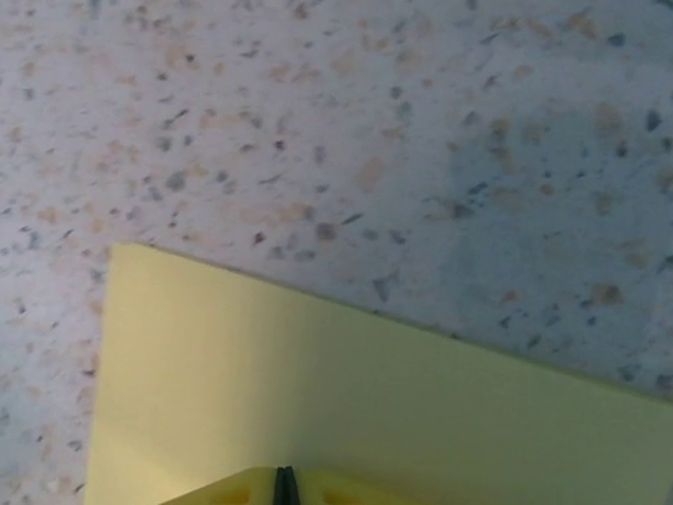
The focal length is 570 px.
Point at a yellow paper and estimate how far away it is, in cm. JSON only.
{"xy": [232, 373], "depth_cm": 10.1}
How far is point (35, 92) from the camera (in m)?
0.110
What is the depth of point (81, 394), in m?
0.117
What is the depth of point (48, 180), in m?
0.112
